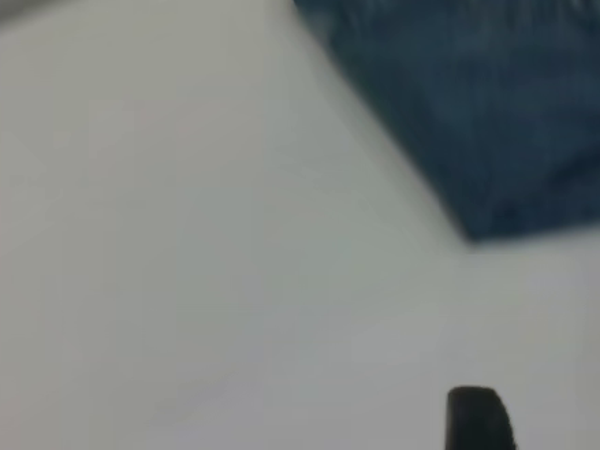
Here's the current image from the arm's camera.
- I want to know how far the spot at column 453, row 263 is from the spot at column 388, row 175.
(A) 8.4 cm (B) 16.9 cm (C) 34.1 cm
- A
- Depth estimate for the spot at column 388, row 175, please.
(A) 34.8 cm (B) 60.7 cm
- B
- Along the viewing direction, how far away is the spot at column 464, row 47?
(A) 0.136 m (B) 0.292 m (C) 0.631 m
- C
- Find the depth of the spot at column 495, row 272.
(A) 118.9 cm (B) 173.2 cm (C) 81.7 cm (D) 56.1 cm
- D
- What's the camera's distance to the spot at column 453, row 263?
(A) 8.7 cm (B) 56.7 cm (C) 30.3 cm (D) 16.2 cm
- B
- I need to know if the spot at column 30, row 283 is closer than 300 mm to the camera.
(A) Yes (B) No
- B
